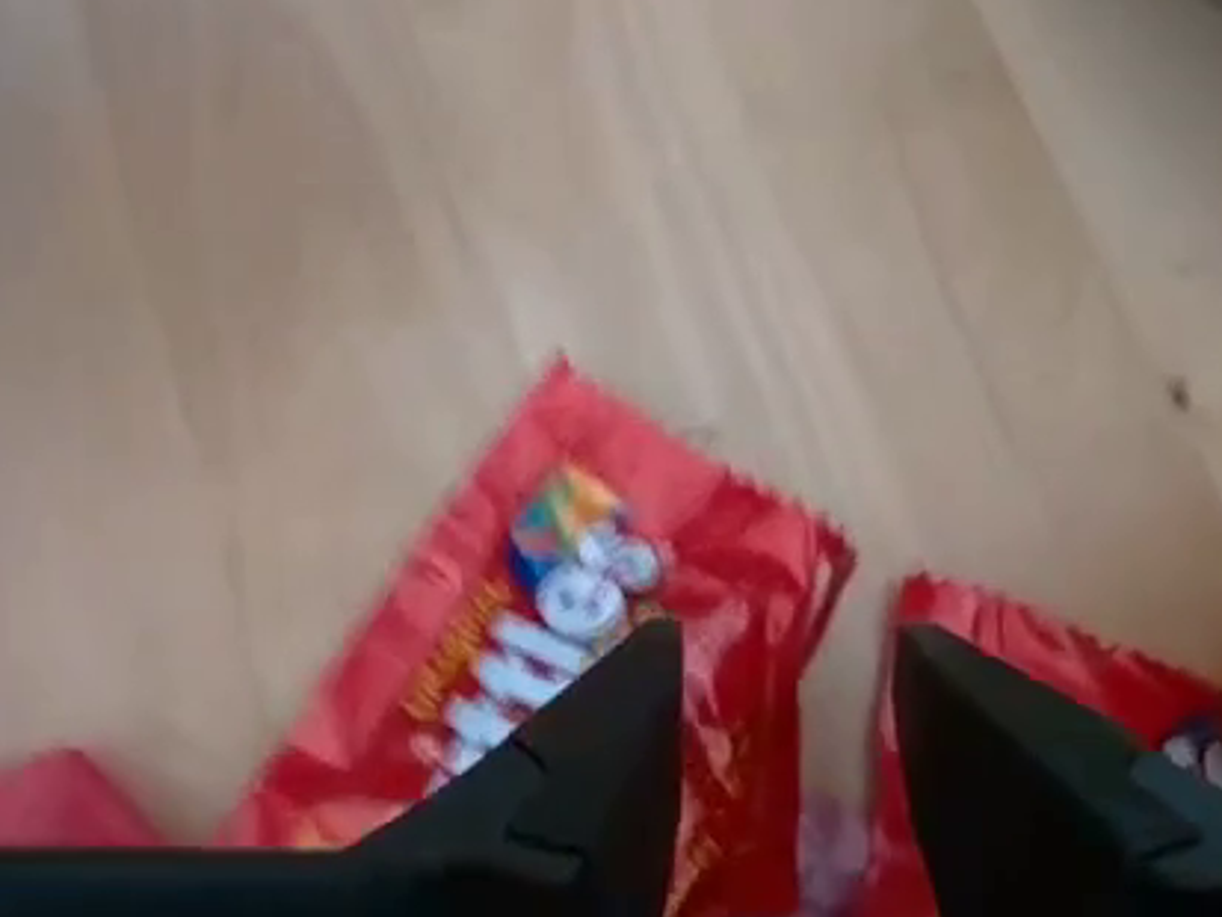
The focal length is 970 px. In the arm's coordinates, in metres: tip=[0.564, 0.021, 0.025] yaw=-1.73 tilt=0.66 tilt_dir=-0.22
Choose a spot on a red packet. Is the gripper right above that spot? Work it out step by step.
Red packet: at (602, 533)
Spot straight below the gripper: (779, 663)
Offset right in the image ≈ -0.023 m
Offset up in the image ≈ 0.017 m
Image right, in the arm's axes = (cos(yaw), sin(yaw)) = (cos(-1.73), sin(-1.73)) = (-0.159, -0.987)
Image up, in the arm's axes = (-sin(yaw), cos(yaw)) = (0.987, -0.159)
Move = offset right * image right + offset up * image up = -0.023 * (-0.159, -0.987) + 0.017 * (0.987, -0.159) = (0.020, 0.020) m
Target = tip + move = (0.564, 0.021) + (0.020, 0.020) = (0.584, 0.041) m
Distance to move = sqrt(0.020^2 + 0.020^2) = 0.028 m
Lined up (within 0.02 m)? 0.028 >= 0.02, so no
